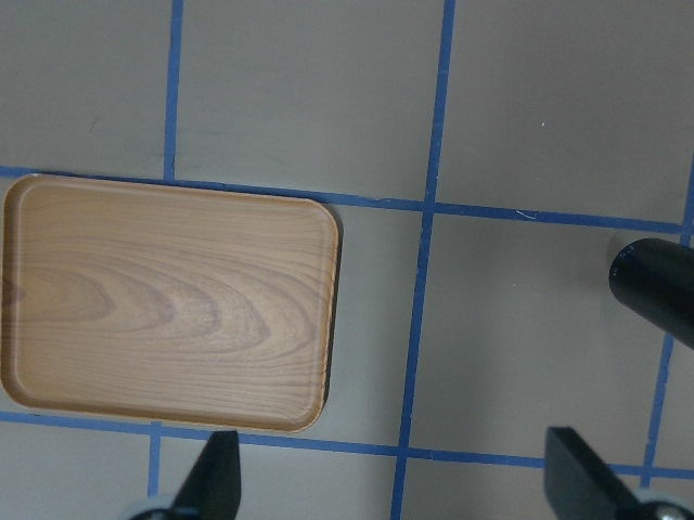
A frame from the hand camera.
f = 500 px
The range from the camera to the surface at x=18, y=157 is 0.471 m.
The estimated depth of the surface at x=252, y=118 from the camera is 0.466 m.
In the real scene, the surface at x=427, y=66 and the surface at x=135, y=177 are separated by 0.291 m, point to point.
The surface at x=252, y=118 and the surface at x=18, y=157 are 0.223 m apart.
In camera coordinates, the surface at x=135, y=177 has a depth of 0.472 m.
The estimated depth of the surface at x=427, y=66 from the camera is 0.460 m.
The camera is separated from the surface at x=625, y=426 by 0.496 m.
Going straight from the surface at x=625, y=426 to the surface at x=149, y=499 covers 0.481 m.
